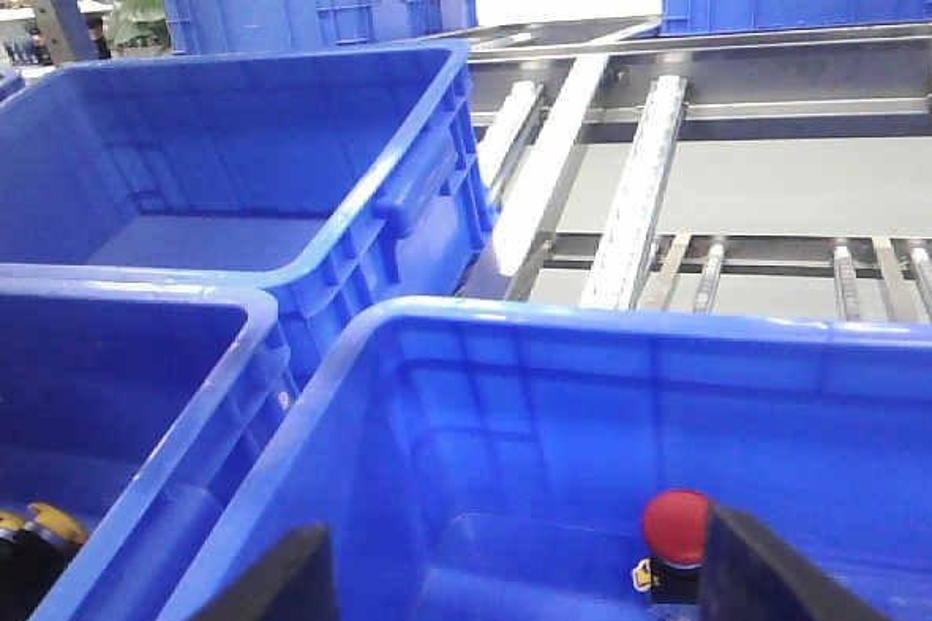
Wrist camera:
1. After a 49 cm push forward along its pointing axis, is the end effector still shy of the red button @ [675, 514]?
nope
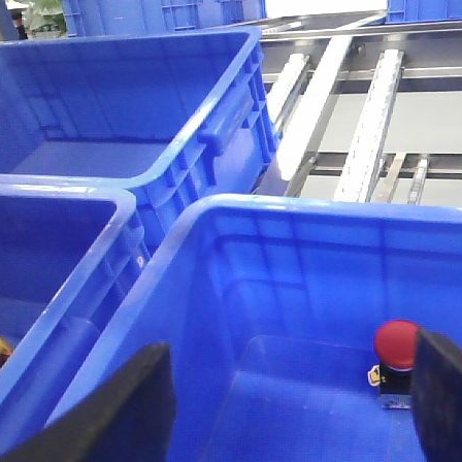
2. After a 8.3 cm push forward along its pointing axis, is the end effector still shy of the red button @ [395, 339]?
yep
